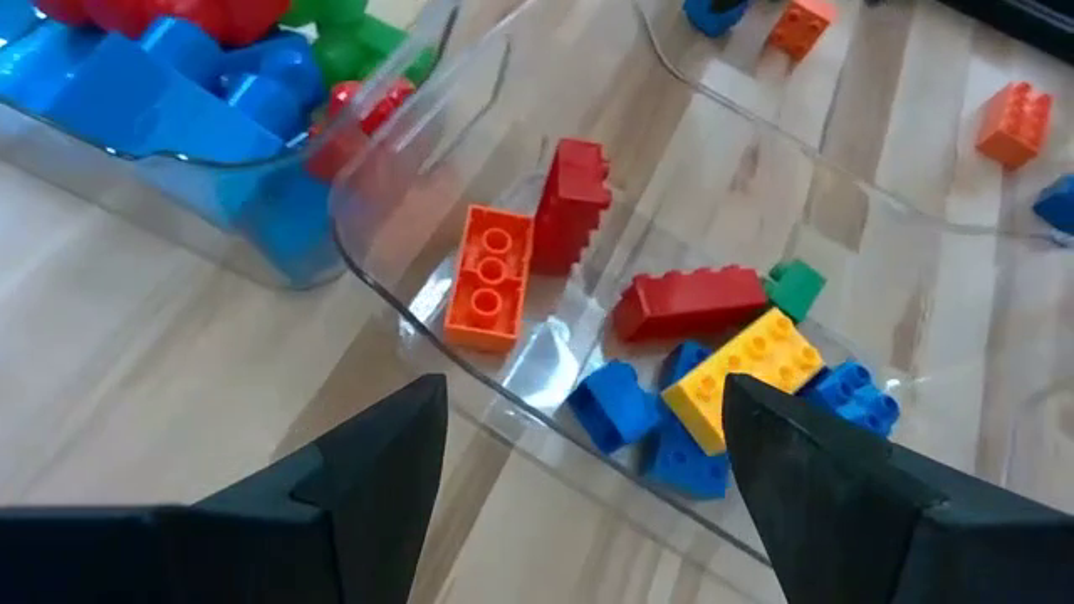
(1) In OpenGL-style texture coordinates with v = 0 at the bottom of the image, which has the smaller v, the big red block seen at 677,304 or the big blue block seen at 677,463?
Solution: the big blue block
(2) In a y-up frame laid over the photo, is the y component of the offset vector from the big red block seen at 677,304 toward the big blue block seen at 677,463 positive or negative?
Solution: negative
